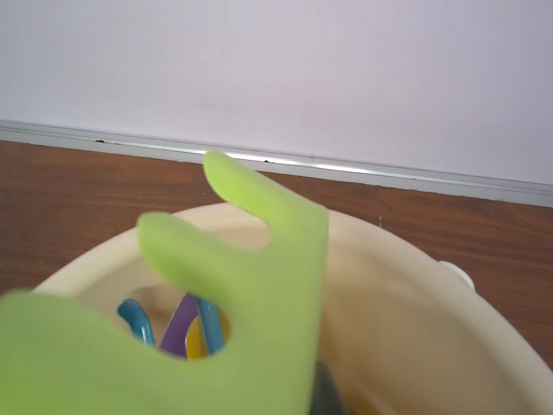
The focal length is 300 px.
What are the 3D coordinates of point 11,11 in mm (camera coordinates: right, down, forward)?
(-276, -190, 306)

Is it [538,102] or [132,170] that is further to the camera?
[132,170]

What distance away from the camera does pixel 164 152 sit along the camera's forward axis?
0.42m

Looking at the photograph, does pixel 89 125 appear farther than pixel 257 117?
Yes

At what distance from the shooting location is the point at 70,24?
12.23 inches

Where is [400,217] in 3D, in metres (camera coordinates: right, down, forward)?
(0.156, 0.012, 0.380)

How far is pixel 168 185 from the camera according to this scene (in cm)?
39.6

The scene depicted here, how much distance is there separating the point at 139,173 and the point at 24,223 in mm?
140

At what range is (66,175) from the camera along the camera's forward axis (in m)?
0.40

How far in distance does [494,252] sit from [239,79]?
1.156ft

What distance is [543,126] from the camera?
34.7 centimetres

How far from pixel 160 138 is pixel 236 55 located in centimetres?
16.2

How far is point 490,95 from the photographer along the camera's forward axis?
327 millimetres

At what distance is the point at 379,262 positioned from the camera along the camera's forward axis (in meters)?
0.13

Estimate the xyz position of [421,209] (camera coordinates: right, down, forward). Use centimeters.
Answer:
(18.6, 0.3, 38.9)

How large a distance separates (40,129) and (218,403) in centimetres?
49.1

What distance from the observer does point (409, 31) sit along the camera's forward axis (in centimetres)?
28.8

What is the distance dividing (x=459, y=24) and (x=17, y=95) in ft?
1.70

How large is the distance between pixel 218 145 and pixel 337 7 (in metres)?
0.21

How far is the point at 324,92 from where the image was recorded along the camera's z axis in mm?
342

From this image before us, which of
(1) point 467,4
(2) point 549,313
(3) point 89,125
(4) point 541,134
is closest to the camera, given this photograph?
(1) point 467,4

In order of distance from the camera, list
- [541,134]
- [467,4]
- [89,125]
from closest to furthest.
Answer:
[467,4]
[541,134]
[89,125]

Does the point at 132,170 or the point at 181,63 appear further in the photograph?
the point at 132,170
